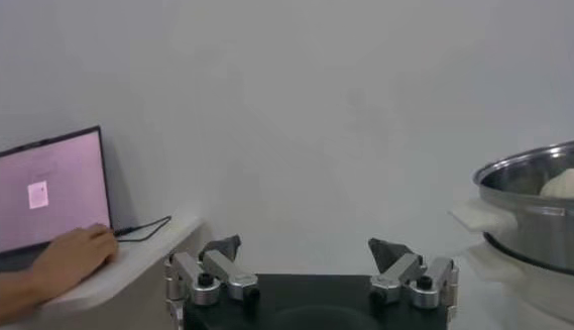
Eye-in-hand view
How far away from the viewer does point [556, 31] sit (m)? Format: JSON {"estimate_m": 0.595}
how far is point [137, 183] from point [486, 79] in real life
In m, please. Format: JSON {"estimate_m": 0.769}
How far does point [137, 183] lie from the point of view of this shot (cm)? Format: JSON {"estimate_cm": 76.5}
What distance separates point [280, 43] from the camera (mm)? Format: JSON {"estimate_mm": 675}
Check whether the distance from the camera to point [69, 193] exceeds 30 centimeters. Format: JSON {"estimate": true}
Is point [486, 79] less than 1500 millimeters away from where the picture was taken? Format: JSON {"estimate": true}
